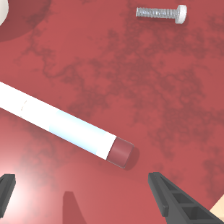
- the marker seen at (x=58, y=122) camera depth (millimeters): 172
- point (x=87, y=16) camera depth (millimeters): 230
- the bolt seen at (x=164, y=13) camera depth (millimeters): 223
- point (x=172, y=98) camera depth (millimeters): 204
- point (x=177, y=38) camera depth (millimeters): 226
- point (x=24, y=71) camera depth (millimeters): 204
